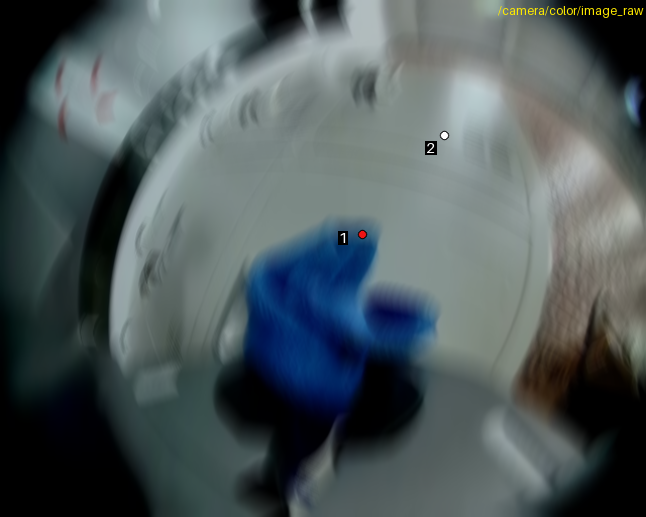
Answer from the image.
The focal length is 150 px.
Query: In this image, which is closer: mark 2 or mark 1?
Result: mark 1
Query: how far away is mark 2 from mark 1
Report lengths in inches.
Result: 6.6
